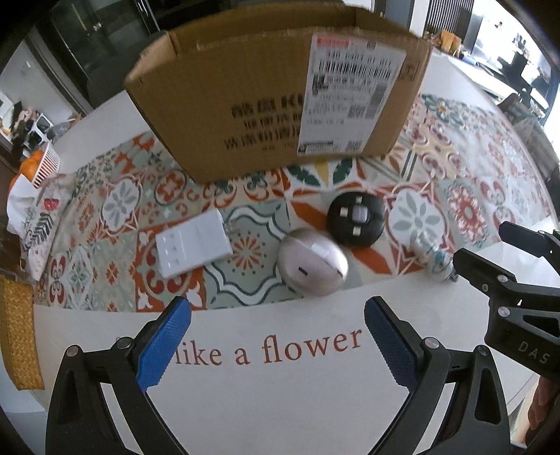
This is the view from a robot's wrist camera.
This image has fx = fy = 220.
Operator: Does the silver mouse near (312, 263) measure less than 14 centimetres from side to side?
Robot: yes
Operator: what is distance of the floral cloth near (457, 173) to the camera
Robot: 20.9 centimetres
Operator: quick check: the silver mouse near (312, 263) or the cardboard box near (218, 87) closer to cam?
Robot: the cardboard box
